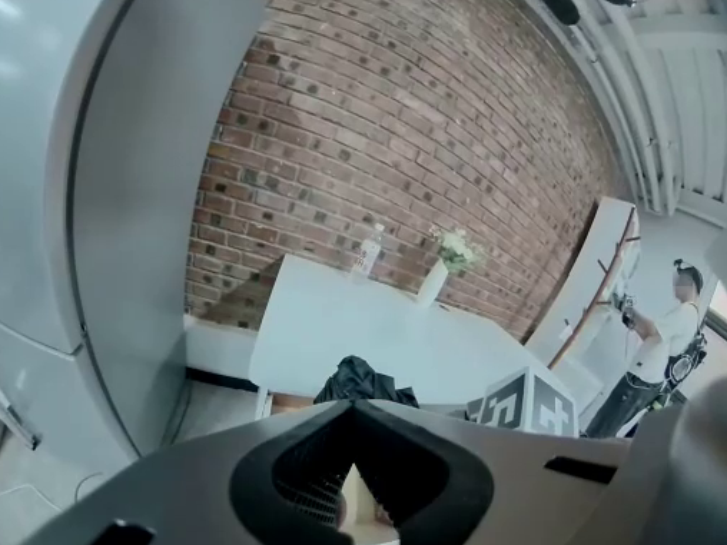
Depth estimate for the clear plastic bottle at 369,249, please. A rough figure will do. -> 704 millimetres
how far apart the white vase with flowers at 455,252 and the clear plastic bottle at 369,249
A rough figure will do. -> 309 millimetres
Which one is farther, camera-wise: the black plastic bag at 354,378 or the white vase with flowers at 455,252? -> the white vase with flowers
